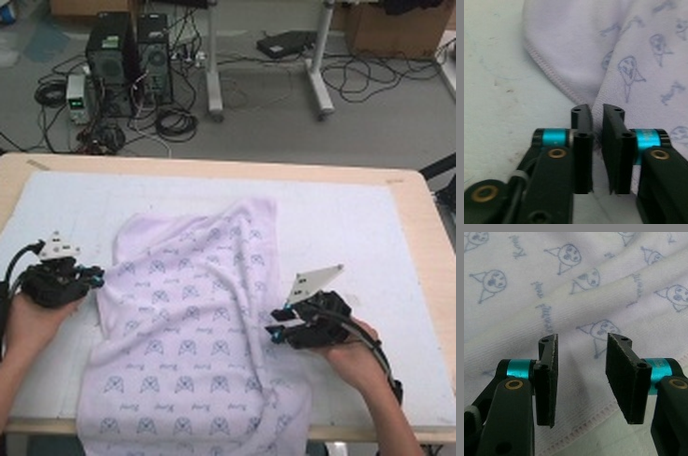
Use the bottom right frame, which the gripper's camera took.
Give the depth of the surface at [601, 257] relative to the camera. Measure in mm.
It's 154 millimetres away.
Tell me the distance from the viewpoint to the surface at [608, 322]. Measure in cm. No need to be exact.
About 13 centimetres from the camera.
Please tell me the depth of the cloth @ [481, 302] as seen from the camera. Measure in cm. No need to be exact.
Estimated at 14 centimetres.
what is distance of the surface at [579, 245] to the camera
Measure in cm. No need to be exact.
I'd estimate 16 centimetres.
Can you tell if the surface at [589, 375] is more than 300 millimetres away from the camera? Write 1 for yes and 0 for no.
0
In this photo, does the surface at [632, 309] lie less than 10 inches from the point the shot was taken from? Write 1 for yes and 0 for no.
1
